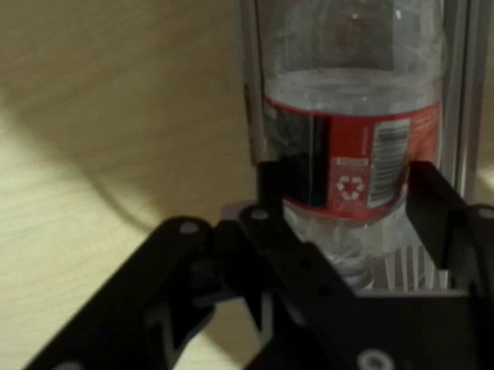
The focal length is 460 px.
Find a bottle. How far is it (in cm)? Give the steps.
Position in the image: (354, 56)
Edges: (264, 103), (440, 103)
Span in the image = 440 - 264 = 176 px
Physical span ~ 5.8 cm
Distance = focal length * physical span / span in the image = 460 * 5.8 / 176 = 15.2 cm
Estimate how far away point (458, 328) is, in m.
0.088
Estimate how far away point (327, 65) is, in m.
0.151
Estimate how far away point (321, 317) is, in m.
0.081
